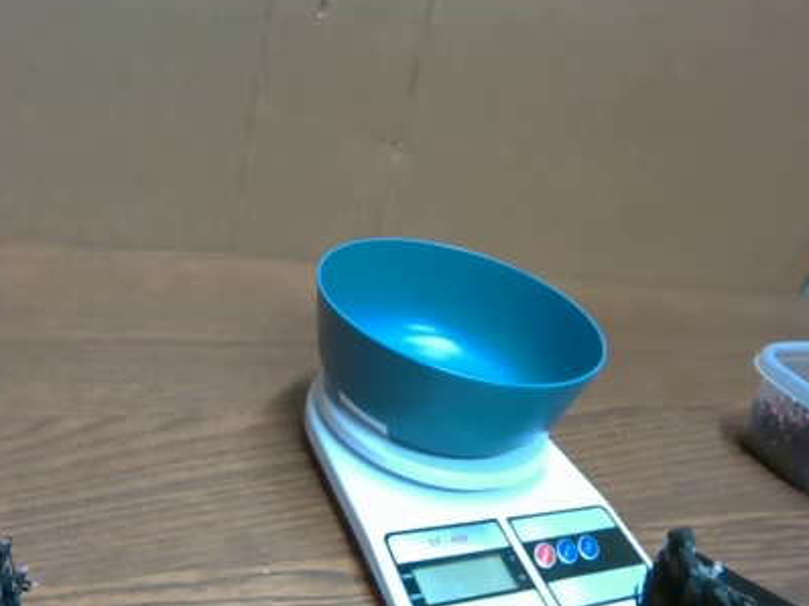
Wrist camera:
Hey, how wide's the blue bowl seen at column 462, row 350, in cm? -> Looks like 13.4 cm.
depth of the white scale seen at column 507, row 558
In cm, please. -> Somewhere near 32.5 cm.
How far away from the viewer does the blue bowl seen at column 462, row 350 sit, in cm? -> Somewhere near 45.1 cm.
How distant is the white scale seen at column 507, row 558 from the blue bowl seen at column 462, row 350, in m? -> roughly 0.161 m
